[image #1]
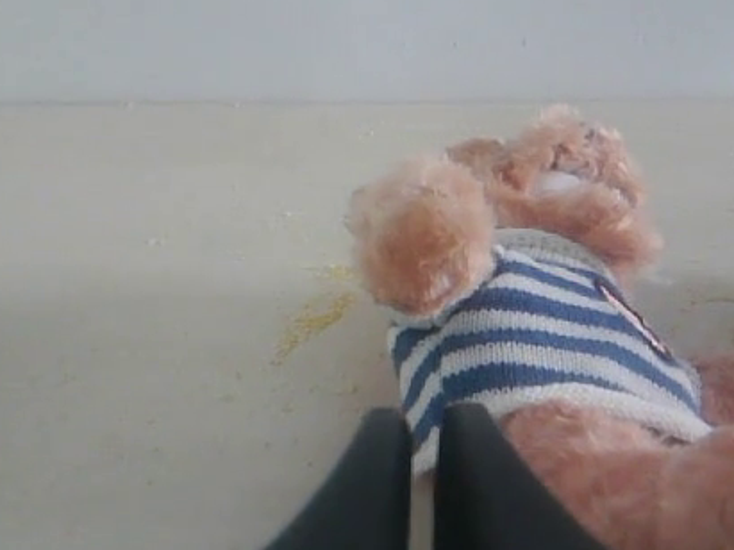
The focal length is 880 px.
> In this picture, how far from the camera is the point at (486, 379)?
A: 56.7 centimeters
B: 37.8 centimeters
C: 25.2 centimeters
C
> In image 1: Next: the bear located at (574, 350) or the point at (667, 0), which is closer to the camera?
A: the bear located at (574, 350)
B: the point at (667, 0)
A
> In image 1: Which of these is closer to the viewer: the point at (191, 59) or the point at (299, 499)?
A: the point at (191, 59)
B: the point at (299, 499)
B
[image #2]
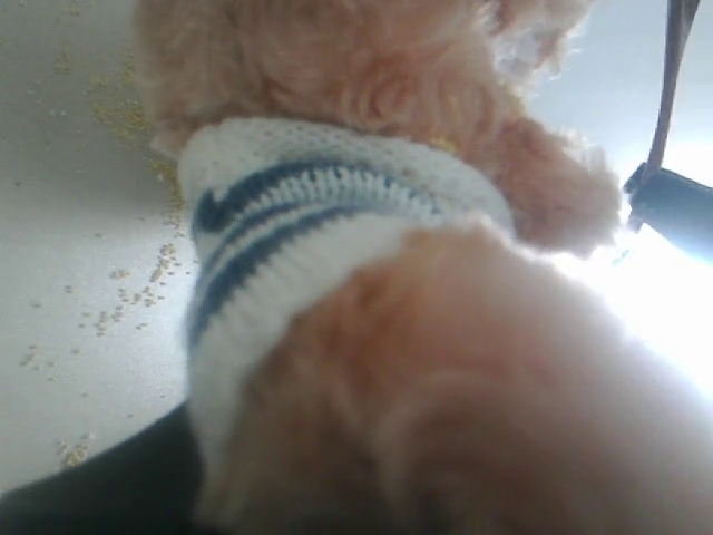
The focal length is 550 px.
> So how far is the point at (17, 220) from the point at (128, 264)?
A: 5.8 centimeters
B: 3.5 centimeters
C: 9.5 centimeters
A
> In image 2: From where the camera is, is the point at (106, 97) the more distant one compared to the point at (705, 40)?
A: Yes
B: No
B
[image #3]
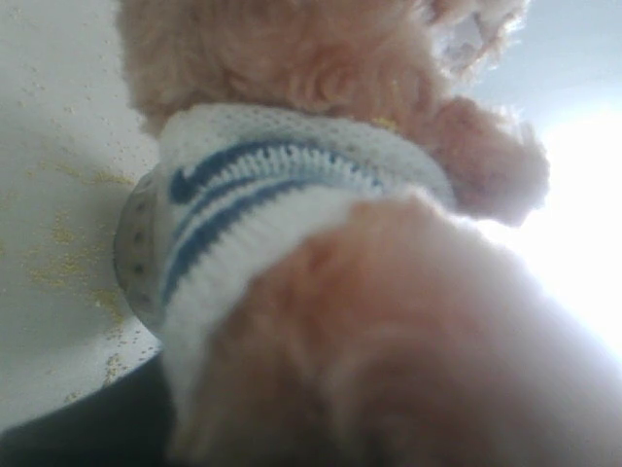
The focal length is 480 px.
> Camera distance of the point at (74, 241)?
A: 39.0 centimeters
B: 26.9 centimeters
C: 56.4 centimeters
B
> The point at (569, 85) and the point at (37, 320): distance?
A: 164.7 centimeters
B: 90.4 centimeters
B
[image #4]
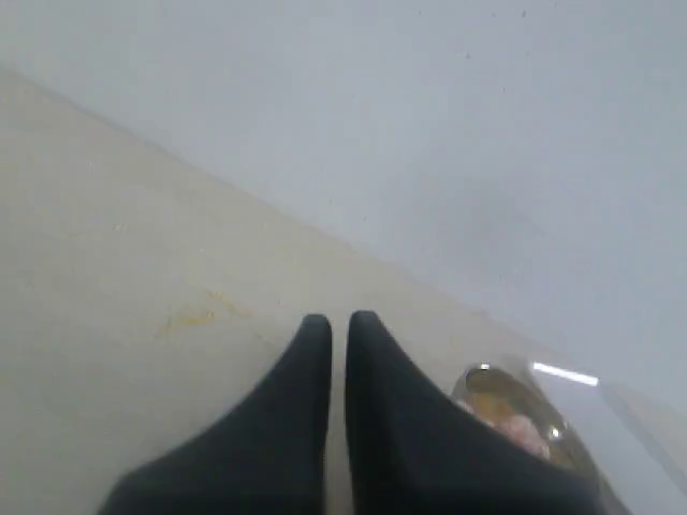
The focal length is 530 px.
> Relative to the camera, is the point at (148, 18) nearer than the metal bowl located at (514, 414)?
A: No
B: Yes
A
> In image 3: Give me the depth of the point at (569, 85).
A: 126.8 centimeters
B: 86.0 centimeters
B
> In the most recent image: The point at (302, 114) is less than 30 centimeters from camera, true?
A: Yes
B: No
B
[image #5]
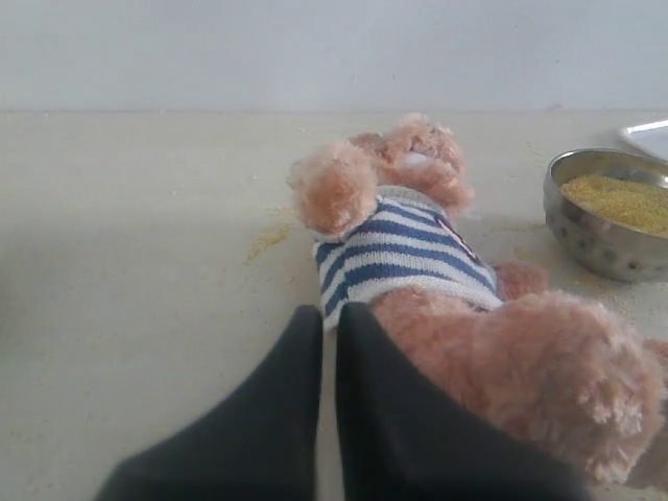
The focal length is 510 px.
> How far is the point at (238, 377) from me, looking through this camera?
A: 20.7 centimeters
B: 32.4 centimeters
B
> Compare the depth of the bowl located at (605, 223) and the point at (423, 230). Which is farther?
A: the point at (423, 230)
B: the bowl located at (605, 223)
B
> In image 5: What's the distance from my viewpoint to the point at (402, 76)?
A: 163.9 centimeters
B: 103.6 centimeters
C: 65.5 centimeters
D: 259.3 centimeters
C
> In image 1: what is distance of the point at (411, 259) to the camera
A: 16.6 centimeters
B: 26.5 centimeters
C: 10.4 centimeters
B
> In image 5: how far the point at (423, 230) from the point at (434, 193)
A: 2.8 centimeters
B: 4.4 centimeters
B
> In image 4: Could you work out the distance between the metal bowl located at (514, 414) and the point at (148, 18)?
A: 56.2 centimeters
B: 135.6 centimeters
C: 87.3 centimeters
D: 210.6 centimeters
A
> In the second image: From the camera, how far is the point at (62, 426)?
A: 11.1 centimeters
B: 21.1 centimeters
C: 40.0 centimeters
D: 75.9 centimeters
B
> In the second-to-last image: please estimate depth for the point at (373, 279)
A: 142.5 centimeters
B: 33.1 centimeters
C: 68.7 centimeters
C
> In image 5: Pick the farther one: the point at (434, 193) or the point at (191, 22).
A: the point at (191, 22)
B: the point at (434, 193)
A
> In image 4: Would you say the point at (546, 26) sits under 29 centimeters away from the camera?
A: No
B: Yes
A
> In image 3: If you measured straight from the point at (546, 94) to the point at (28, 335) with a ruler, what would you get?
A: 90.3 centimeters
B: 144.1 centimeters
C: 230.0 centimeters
A
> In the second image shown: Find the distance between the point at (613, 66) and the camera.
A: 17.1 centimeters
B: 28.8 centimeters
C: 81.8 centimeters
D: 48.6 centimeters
C
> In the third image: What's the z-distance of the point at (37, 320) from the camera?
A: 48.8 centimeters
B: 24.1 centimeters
B
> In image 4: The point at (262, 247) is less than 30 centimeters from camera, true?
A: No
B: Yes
A
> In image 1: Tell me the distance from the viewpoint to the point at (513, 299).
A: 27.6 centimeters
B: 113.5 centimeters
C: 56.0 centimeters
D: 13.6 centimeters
A
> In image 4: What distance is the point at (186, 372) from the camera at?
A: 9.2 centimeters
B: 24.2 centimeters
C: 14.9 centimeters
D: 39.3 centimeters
D
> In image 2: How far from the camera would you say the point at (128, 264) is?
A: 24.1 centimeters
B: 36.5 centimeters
A
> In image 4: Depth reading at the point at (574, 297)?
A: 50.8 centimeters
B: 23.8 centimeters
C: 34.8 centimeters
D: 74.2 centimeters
D
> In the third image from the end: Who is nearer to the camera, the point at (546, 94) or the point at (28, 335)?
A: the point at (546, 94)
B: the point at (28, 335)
B
